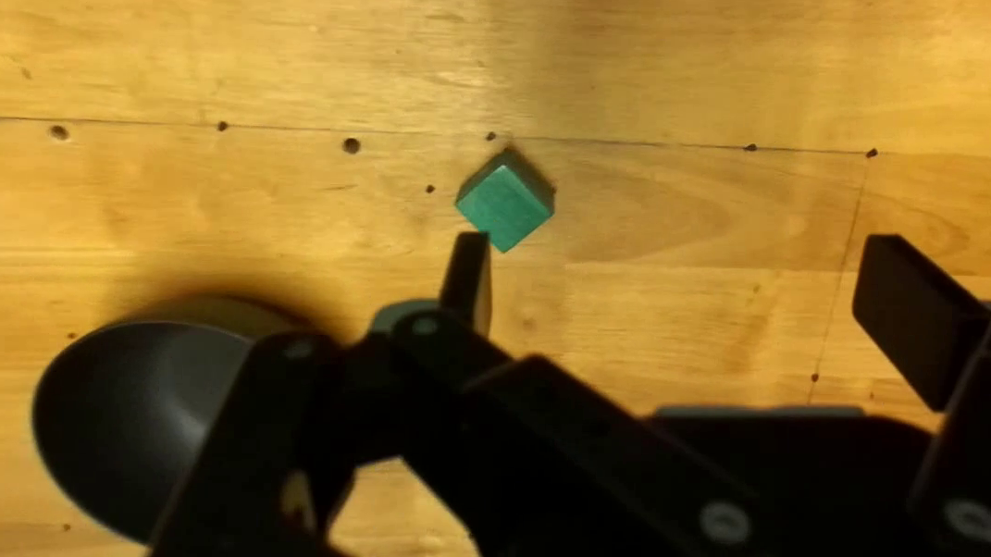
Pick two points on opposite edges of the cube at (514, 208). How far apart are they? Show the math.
Real size ≈ 4.5 cm
Endpoints: (479, 169), (534, 230)
Size in the image = sqrt((534 - 479)^2 + (230 - 169)^2) = 82 px
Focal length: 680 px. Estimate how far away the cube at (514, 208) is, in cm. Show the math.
Depth = focal length * real size / size in the image = 680 * 4.5 / 82 = 37.3 cm
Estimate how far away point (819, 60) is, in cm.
36.2
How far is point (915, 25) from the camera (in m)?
0.355
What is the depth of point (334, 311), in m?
0.421
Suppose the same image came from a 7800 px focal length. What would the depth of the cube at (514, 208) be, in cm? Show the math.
Depth = focal length * real size / size in the image = 7800 * 4.5 / 82 = 428.0 cm
